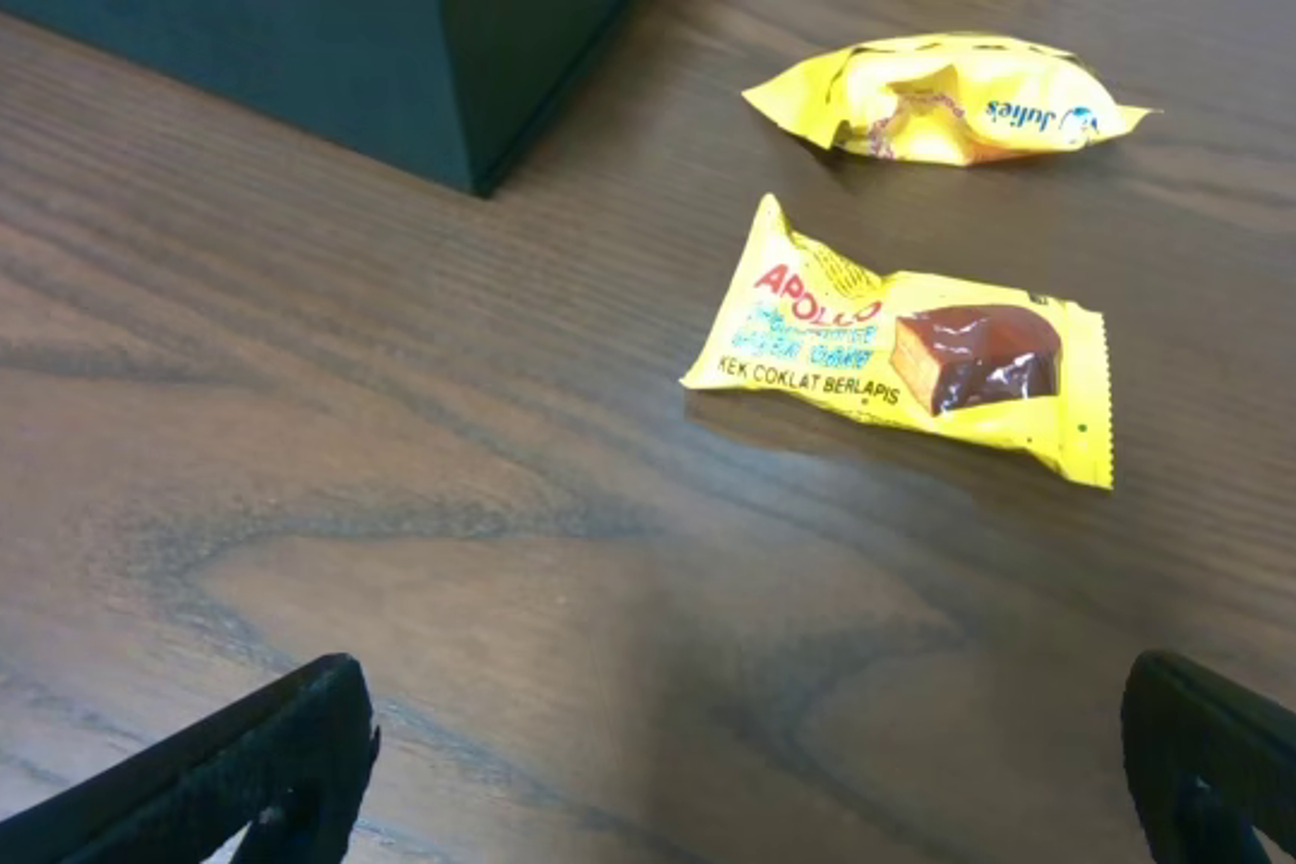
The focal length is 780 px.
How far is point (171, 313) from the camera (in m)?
0.20
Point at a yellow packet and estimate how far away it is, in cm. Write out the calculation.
Pixel: (968, 361)
Edges: (729, 291), (1106, 383)
Span in the image = sqrt((1106 - 729)**2 + (383 - 291)**2) = 388 px
Real span ~ 10.2 cm
Distance from the camera = focal length * real span / span in the image = 780 * 10.2 / 388 = 20.5 cm
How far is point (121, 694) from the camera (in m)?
0.16
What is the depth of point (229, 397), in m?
0.19
